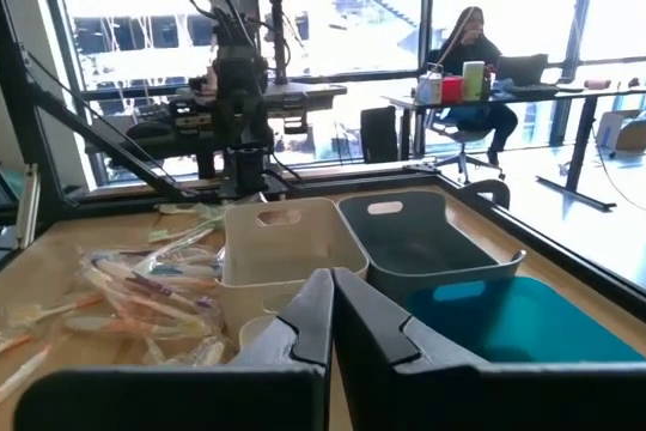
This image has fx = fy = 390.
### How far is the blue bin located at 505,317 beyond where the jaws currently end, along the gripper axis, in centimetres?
19.2

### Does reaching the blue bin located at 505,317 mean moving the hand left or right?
right

